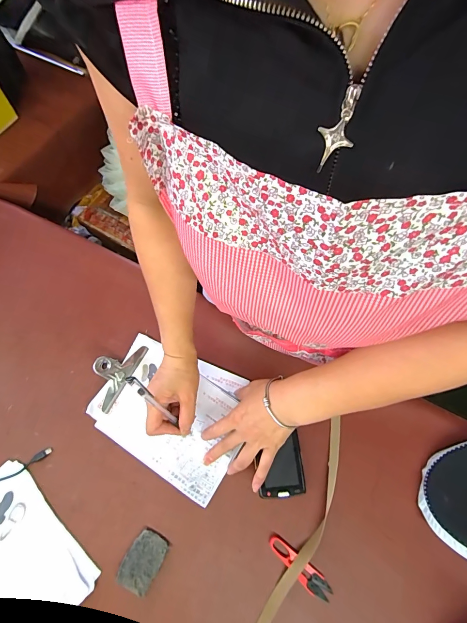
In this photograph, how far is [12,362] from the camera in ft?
1.76

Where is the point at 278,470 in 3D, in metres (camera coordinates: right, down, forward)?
(0.065, 0.229, 0.467)

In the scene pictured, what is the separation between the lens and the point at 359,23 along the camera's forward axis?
14.8 cm

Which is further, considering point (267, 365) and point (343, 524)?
point (267, 365)

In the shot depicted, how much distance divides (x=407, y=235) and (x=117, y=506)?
19.92 inches

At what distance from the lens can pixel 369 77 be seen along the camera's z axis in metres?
0.15

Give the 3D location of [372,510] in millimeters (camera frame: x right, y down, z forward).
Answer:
(201, 287, 468)

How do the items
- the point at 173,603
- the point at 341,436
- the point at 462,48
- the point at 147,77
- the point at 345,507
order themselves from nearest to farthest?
1. the point at 462,48
2. the point at 147,77
3. the point at 173,603
4. the point at 345,507
5. the point at 341,436

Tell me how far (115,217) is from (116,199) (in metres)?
0.05

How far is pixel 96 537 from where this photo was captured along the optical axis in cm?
44.9

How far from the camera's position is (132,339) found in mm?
559

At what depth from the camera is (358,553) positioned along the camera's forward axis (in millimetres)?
445

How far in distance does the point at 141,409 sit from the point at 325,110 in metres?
0.47

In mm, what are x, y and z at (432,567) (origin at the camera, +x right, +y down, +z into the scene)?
(273, 350, 444)

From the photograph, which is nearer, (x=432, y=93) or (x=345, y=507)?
(x=432, y=93)

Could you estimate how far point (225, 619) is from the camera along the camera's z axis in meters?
0.42

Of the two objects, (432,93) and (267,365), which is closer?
(432,93)

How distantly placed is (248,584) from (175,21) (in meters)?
0.59

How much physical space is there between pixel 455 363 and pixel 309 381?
0.14m

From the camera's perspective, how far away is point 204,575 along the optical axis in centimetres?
43.9

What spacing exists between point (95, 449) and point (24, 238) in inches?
16.54

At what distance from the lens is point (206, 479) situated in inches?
18.98

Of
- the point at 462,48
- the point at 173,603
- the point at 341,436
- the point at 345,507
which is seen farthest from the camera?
the point at 341,436
